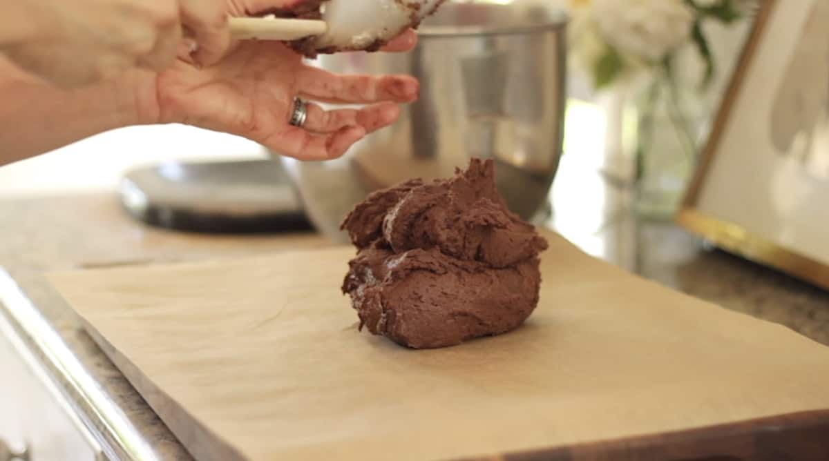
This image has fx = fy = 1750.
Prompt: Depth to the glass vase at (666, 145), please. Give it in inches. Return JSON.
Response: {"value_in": 65.5}

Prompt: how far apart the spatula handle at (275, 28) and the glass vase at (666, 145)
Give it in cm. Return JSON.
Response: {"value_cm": 63.3}

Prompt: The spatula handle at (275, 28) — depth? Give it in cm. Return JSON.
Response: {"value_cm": 112.7}

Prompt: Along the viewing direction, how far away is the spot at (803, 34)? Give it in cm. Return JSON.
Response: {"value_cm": 138.2}

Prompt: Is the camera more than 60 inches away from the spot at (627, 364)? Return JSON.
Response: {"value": false}

